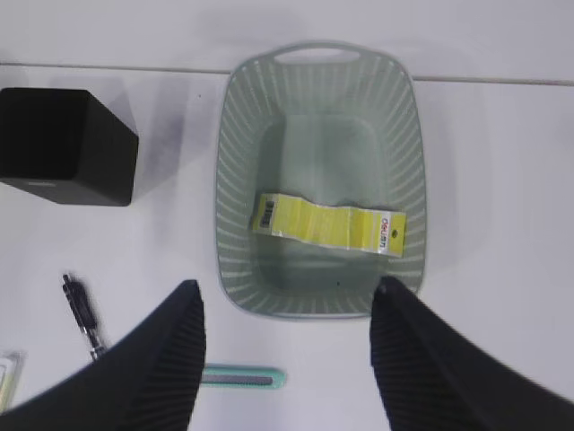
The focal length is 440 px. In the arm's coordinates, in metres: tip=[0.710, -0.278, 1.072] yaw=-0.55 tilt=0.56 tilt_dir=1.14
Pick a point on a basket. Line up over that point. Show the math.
Basket: at (321, 129)
Going straight down, the gripper lands at: (303, 266)
Offset right in the picture: about 0.019 m
Offset up in the picture: about 0.131 m
Picture right, in the arm's axes = (cos(yaw), sin(yaw)) = (cos(-0.55), sin(-0.55)) = (0.853, -0.523)
Picture up, in the arm's axes = (-sin(yaw), cos(yaw)) = (0.523, 0.853)
Move = offset right * picture right + offset up * picture up = 0.019 * (0.853, -0.523) + 0.131 * (0.523, 0.853) = (0.085, 0.102) m
New position = tip + move = (0.710, -0.278) + (0.085, 0.102) = (0.795, -0.176) m
Distance to move = sqrt(0.085^2 + 0.102^2) = 0.133 m
Lined up before moving (within 0.02 m)? 0.133 >= 0.02, so no
